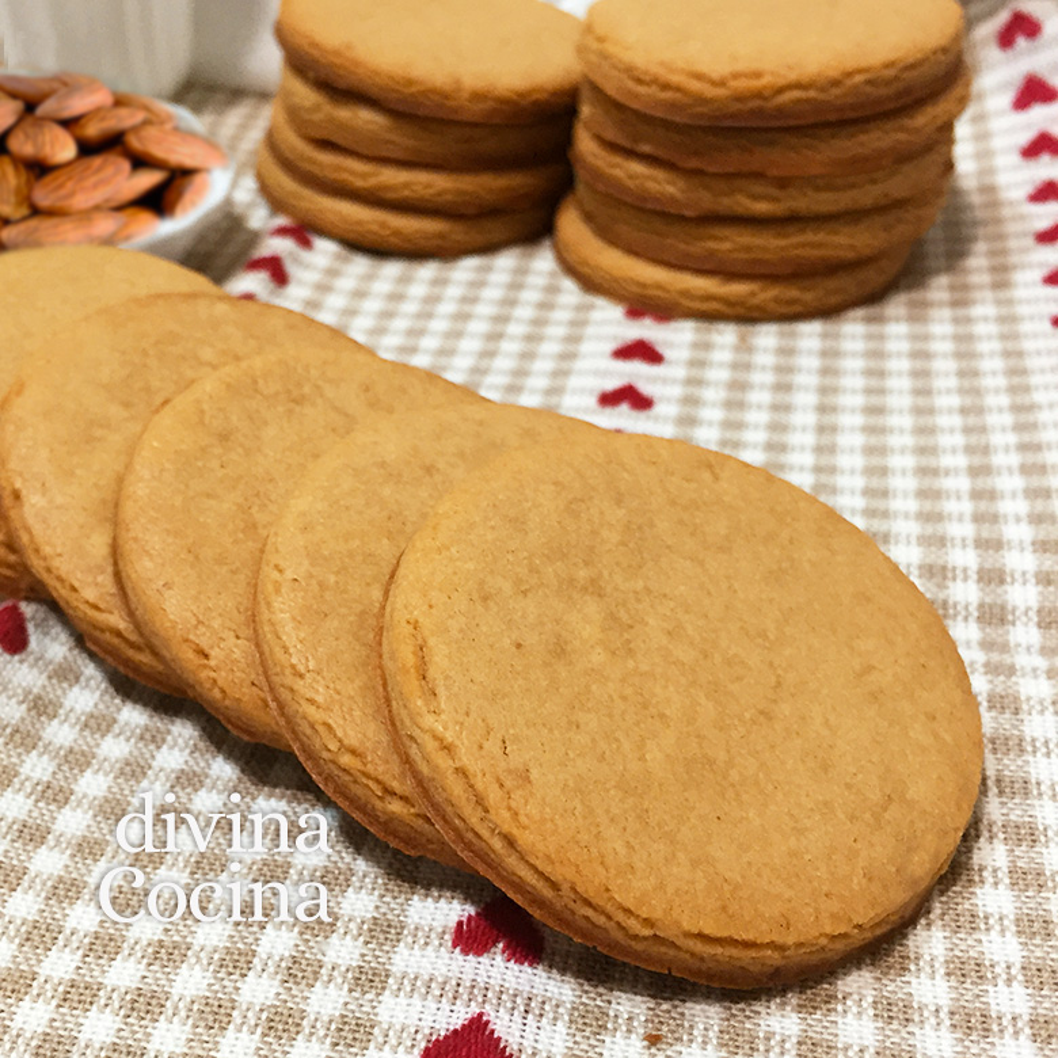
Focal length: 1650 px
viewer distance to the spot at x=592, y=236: 32.4 cm.
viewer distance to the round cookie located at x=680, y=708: 19.7 cm.
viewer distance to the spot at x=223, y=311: 25.2 cm.
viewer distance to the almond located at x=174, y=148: 32.0 cm.
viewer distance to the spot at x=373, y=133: 31.2 cm.
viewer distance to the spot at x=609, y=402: 29.6 cm.
